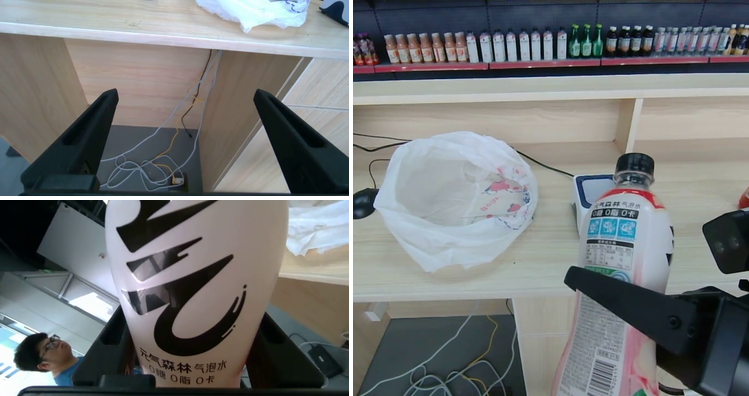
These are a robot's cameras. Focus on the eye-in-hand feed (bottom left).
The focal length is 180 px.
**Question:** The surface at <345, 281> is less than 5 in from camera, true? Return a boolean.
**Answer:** False

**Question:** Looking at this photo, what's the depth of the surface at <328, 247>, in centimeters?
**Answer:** 27 cm

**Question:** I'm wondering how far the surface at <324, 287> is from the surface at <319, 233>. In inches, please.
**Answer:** 36 in

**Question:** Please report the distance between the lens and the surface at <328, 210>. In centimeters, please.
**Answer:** 30 cm

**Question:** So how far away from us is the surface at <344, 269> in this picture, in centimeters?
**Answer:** 26 cm

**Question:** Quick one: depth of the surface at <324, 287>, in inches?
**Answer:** 38 in

